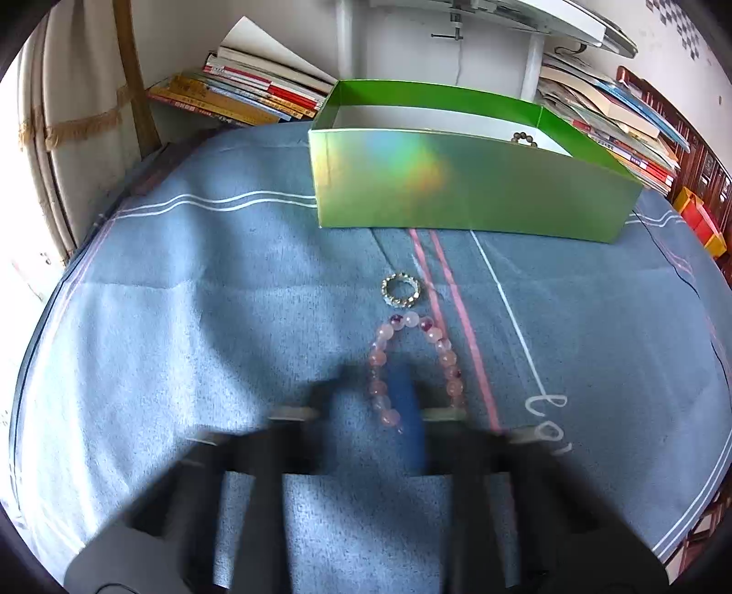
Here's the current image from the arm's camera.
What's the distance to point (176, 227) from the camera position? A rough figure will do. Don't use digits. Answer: twenty centimetres
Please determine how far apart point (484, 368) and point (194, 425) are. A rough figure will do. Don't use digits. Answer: fifteen centimetres
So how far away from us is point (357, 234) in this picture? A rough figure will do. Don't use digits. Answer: nineteen centimetres
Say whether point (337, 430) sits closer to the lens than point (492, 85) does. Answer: yes
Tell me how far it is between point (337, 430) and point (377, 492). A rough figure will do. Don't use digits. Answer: three centimetres
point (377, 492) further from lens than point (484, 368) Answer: no
